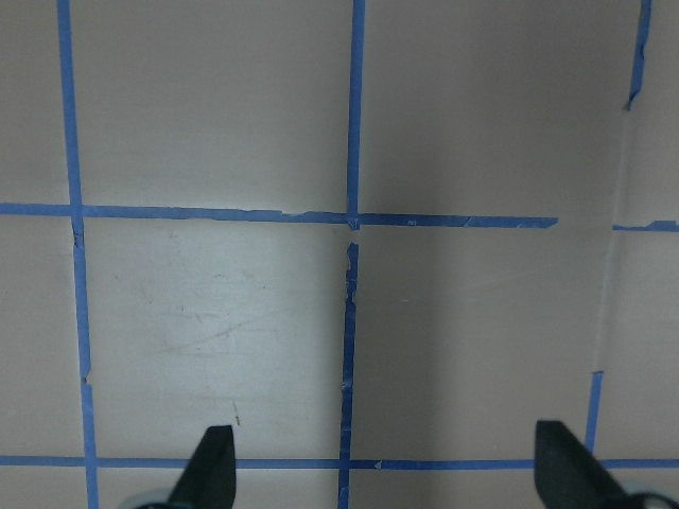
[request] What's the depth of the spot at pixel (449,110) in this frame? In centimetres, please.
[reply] Looks like 42.8 cm.
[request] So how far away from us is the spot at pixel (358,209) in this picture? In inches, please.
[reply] I'd estimate 17.3 in.
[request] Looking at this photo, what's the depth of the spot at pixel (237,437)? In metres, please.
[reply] Around 0.472 m.
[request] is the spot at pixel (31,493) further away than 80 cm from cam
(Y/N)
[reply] N
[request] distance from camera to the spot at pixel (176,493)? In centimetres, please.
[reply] That's 11.1 cm.
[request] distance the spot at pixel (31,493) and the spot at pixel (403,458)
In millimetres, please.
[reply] About 363 mm.
